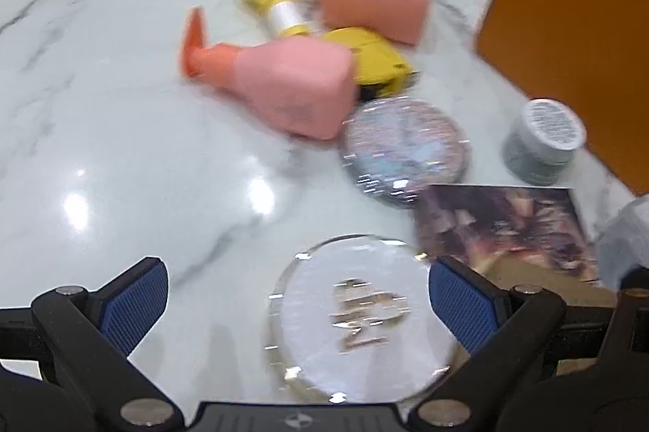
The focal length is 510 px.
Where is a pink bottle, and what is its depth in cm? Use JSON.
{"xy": [297, 81], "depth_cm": 25.4}
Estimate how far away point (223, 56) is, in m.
0.279
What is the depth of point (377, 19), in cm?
32.7
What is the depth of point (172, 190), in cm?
25.2
